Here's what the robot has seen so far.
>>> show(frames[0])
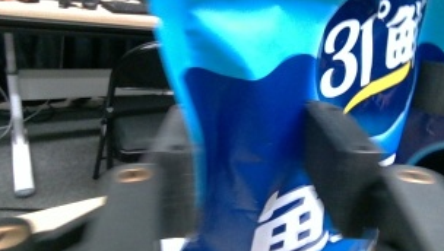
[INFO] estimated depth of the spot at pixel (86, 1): 1239 mm
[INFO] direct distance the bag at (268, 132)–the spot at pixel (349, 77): 41 mm
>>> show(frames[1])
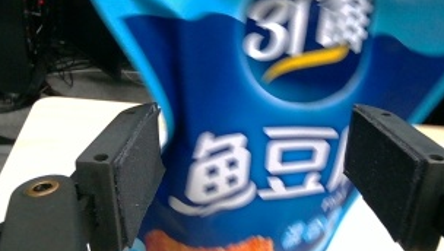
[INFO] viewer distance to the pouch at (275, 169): 148 mm
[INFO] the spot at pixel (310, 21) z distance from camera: 132 mm
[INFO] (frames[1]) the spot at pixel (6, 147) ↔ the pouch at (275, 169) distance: 1435 mm
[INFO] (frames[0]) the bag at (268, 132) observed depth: 94 mm
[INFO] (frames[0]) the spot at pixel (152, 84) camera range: 955 mm
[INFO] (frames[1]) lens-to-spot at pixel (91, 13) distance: 1494 mm
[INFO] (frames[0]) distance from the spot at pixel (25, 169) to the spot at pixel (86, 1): 752 mm
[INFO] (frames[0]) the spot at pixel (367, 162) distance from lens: 73 mm
